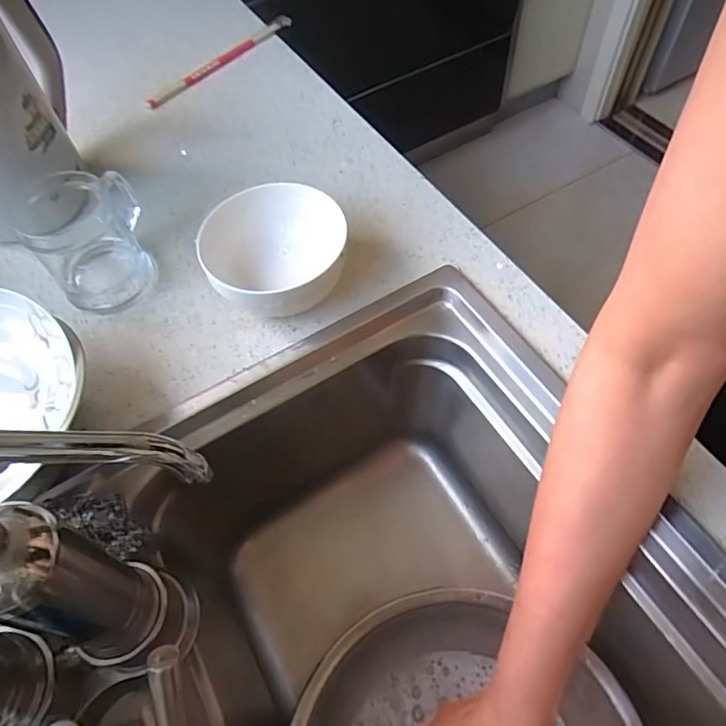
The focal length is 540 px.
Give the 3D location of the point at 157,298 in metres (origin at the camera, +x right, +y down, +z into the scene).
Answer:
(-0.192, -0.060, 0.508)

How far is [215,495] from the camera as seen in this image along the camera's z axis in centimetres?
49.0

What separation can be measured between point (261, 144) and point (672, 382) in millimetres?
501

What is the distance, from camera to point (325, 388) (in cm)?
46.5

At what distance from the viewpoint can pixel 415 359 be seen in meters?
0.501

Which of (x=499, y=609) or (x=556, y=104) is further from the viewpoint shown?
(x=556, y=104)

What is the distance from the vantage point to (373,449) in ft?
1.974

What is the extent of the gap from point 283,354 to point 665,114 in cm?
214.5

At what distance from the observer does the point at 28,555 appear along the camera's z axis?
0.217 meters

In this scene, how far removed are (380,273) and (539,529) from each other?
0.870 ft

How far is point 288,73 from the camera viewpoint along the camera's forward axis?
684 millimetres

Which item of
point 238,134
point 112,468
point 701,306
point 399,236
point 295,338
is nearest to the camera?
point 701,306

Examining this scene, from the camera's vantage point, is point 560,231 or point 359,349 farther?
point 560,231

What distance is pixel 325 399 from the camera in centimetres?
48.3

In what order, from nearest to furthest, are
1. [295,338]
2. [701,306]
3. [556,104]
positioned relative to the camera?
[701,306] → [295,338] → [556,104]

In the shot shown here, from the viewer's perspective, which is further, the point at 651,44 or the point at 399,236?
the point at 651,44

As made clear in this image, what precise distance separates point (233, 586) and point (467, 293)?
0.372m

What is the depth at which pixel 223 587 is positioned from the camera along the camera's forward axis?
54.4cm

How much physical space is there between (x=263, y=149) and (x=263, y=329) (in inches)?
9.78

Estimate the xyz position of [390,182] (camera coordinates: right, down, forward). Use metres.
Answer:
(0.029, -0.190, 0.574)

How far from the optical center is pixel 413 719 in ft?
1.629

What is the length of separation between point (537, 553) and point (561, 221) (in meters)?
1.572

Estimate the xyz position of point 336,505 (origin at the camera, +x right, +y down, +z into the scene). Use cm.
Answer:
(-2.9, 15.6, 59.6)
